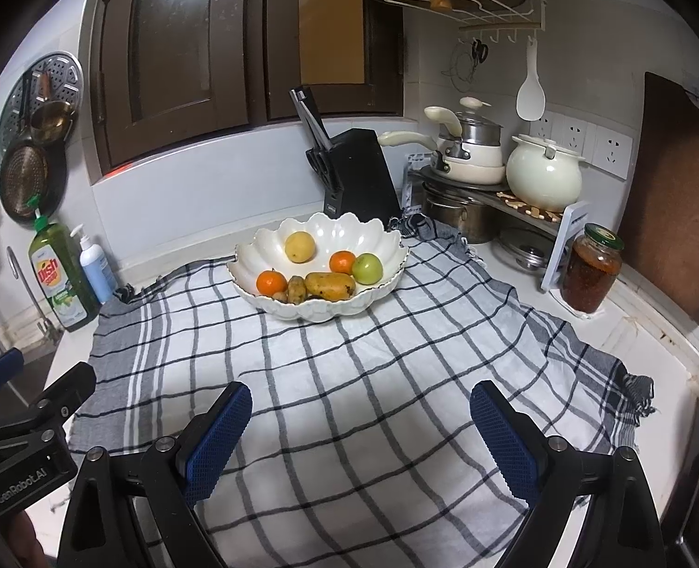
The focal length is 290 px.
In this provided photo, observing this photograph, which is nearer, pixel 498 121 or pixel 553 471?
pixel 553 471

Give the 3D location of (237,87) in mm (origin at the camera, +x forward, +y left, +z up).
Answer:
(451, 232, 405)

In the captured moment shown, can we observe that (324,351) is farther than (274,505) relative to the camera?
Yes

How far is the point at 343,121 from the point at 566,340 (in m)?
0.625

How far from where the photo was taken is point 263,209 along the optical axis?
613 millimetres

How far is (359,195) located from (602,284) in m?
0.490

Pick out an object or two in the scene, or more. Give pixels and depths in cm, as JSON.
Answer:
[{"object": "green apple", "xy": [367, 268], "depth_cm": 43.9}, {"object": "yellow round fruit", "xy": [300, 247], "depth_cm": 50.1}, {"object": "spotted yellow mango", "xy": [329, 285], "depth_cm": 41.0}, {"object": "small brownish fruit", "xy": [296, 288], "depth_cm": 41.5}, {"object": "checked cloth", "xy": [333, 363], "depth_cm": 34.4}, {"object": "white scalloped bowl", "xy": [379, 238], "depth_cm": 51.2}]

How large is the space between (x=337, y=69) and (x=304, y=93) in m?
0.242

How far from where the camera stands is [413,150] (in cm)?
62.8

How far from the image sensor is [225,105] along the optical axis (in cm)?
46.5

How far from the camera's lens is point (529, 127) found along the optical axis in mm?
503

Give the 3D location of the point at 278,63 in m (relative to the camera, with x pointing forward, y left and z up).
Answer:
(0.490, 0.165, 0.502)

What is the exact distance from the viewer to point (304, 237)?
20.01 inches

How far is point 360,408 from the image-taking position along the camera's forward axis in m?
0.289

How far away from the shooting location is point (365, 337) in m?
0.378

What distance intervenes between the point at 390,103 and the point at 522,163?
0.406 m

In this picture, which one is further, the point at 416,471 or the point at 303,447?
the point at 303,447

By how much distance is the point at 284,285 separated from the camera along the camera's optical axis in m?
0.427
